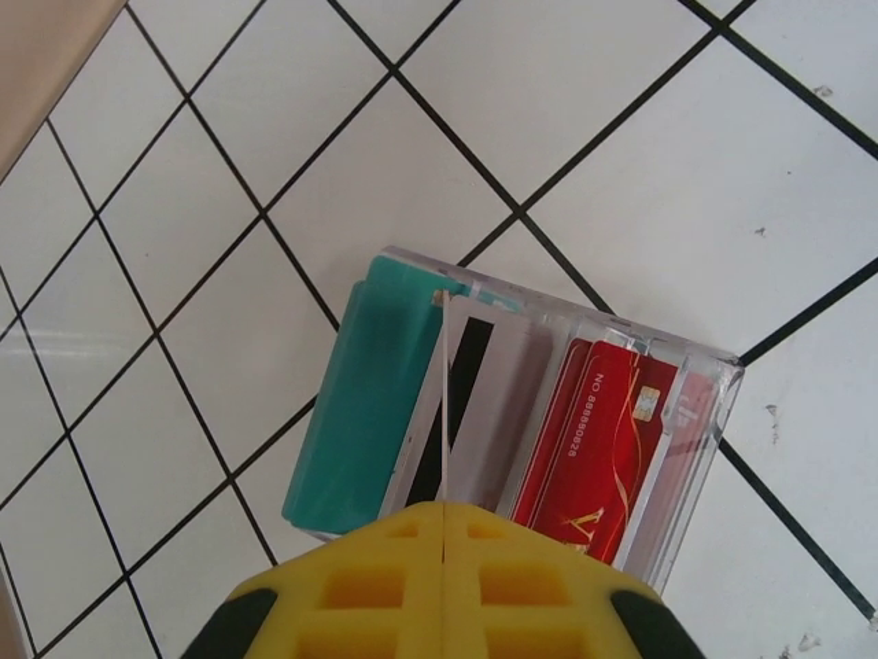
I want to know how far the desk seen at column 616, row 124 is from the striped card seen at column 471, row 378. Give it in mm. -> 122
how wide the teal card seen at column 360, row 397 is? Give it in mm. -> 31
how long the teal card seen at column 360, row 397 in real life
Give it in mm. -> 93
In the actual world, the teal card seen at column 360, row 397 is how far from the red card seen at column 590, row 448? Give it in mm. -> 74
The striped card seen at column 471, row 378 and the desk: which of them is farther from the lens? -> desk
